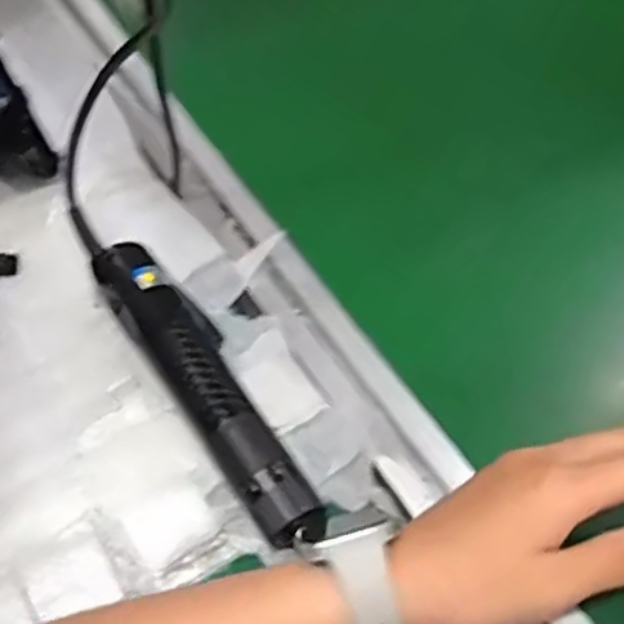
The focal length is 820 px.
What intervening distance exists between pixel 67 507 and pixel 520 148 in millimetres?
480

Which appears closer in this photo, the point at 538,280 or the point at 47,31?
the point at 47,31

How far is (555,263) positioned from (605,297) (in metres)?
0.053

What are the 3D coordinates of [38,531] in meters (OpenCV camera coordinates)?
(-0.138, 0.111, 0.402)

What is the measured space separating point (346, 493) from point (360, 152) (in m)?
0.343

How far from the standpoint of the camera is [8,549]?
396 mm

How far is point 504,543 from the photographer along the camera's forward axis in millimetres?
316

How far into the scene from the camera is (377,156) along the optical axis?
0.686m

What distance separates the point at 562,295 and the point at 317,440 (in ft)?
1.244

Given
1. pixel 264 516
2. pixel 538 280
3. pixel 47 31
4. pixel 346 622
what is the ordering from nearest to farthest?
1. pixel 346 622
2. pixel 264 516
3. pixel 47 31
4. pixel 538 280

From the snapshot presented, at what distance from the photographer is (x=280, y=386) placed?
44.5 centimetres

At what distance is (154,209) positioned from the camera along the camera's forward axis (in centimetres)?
52.8

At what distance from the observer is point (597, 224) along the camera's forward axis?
2.359 feet

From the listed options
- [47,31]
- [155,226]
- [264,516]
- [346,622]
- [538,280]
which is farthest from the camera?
[538,280]

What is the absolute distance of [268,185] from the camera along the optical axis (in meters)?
0.665

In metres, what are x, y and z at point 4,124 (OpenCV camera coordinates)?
(-0.199, -0.120, 0.534)

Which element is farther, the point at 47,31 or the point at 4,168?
the point at 47,31

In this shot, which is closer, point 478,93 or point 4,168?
point 4,168

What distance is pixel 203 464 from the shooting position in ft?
1.393

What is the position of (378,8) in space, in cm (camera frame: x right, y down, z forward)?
(4.9, -22.8, 64.2)

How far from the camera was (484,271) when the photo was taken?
2.393 ft
